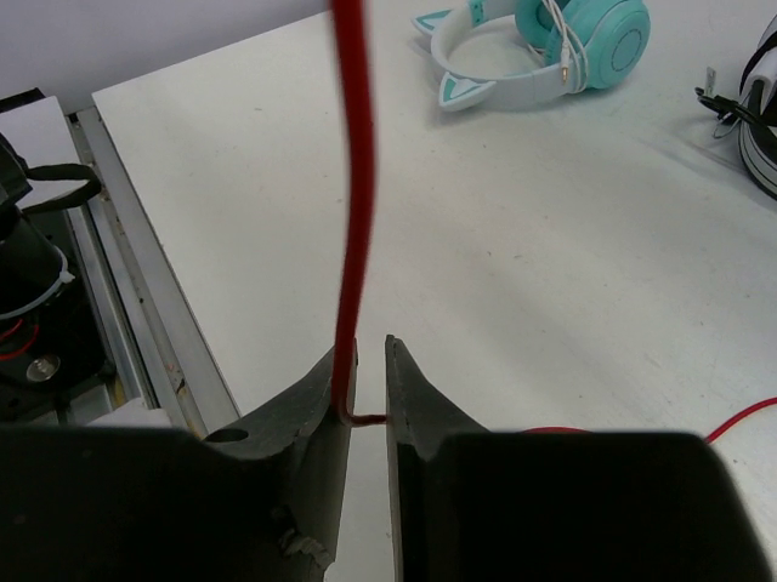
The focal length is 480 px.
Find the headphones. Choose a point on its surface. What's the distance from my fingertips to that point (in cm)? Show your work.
Where the fingertips would meet: at (368, 351), depth ≈ 14.9 cm
Headphones: at (589, 41), depth ≈ 38.2 cm
Ahead = object depth - fingertip depth = 38.2 - 14.9 = 23.3 cm
Right of the fingertips ≈ 16.9 cm
Down from the fingertips ≈ -22.5 cm
Total distance = √(ahead² + right² + down²) = √(23.3² + 16.9² + (-22.5)²) = 36.5 cm
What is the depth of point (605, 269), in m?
0.308
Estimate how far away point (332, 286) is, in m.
0.320
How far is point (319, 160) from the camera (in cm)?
40.4
